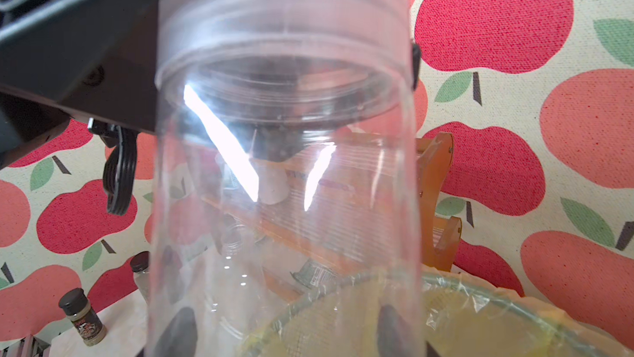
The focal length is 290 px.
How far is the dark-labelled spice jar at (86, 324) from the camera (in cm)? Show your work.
Actual size ~ 11.2 cm
Edge pixels: (67, 292), (97, 342)
Apparent size = sqrt((97 - 67)**2 + (342 - 292)**2) = 58 px
Distance = focal length * actual size / apparent size = 290 * 11.2 / 58 = 56.0 cm
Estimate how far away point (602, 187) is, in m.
0.351
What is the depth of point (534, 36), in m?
0.350
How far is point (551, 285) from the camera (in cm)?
43.2
